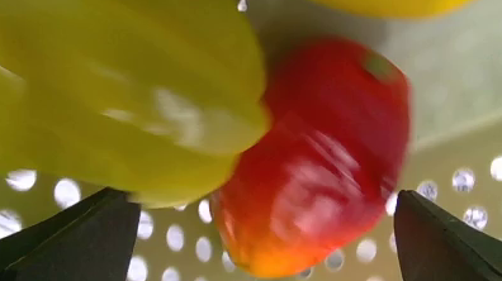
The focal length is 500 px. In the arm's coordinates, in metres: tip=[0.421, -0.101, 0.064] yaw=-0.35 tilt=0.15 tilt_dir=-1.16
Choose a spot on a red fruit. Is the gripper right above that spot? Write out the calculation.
Red fruit: pixel (312, 186)
Going straight down, the gripper lands at: (262, 198)
Gap right in the picture ≈ 0.013 m
Gap up in the picture ≈ 0.020 m
Picture right, in the arm's axes = (cos(yaw), sin(yaw)) = (cos(-0.35), sin(-0.35)) = (0.939, -0.343)
Picture up, in the arm's axes = (-sin(yaw), cos(yaw)) = (0.343, 0.939)
Move = gap right × picture right + gap up × picture up = 0.013 × (0.939, -0.343) + 0.020 × (0.343, 0.939) = (0.019, 0.014) m
New position = tip + move = (0.421, -0.101) + (0.019, 0.014) = (0.440, -0.087) m
Distance to move = √(0.019² + 0.014²) = 0.024 m
Lined up (within 0.02 m)? 0.024 ≥ 0.02, so no
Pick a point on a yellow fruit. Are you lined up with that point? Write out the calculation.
Yellow fruit: pixel (53, 41)
Going straight down, the gripper lands at: (262, 198)
Gap right in the picture ≈ -0.033 m
Gap up in the picture ≈ 0.074 m
Picture right, in the arm's axes = (cos(yaw), sin(yaw)) = (cos(-0.35), sin(-0.35)) = (0.939, -0.343)
Picture up, in the arm's axes = (-sin(yaw), cos(yaw)) = (0.343, 0.939)
Move = gap right × picture right + gap up × picture up = -0.033 × (0.939, -0.343) + 0.074 × (0.343, 0.939) = (-0.006, 0.081) m
New position = tip + move = (0.421, -0.101) + (-0.006, 0.081) = (0.415, -0.020) m
Distance to move = √((-0.006)² + 0.081²) = 0.081 m
Lined up (within 0.02 m)? 0.081 ≥ 0.02, so no
